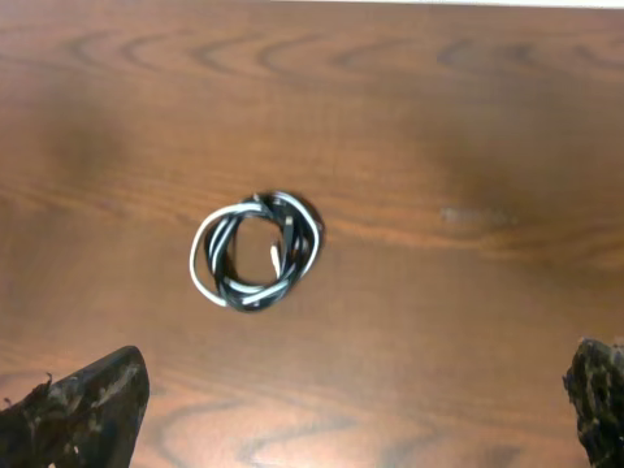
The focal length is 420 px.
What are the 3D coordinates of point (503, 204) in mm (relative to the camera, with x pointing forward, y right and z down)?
(446, 211, -32)

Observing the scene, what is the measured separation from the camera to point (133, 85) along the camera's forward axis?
0.596 m

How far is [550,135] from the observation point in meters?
0.461

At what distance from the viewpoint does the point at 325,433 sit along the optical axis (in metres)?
0.408

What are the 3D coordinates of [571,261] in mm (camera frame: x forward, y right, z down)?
(413, 269, 29)

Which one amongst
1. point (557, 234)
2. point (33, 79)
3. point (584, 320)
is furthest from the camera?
point (33, 79)

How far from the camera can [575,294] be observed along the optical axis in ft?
1.320

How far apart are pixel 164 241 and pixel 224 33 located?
30.6 cm

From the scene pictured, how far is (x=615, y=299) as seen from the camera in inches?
15.47

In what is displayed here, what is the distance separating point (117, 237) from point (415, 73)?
41.5 centimetres

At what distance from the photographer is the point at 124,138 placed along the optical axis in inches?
22.37

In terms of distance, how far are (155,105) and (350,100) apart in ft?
0.854

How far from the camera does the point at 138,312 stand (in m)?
0.485

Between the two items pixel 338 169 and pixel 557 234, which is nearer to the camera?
pixel 557 234

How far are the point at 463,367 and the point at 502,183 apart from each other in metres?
0.204

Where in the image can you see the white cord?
(194, 251)

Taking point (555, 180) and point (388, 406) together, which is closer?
point (388, 406)

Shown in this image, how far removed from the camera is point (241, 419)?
1.403ft
